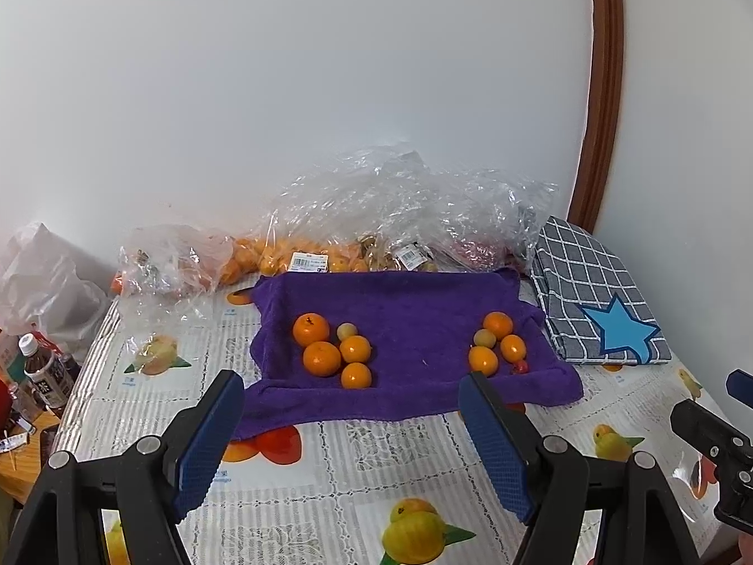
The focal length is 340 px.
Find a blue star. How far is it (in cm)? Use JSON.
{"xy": [621, 332], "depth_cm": 39.6}
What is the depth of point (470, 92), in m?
0.53
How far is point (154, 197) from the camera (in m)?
0.52
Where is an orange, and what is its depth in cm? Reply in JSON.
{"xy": [321, 357], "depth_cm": 35.0}
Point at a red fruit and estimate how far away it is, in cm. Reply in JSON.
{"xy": [281, 445], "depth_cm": 29.0}
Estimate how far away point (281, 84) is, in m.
0.47
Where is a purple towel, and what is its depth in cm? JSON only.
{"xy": [420, 322], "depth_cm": 44.3}
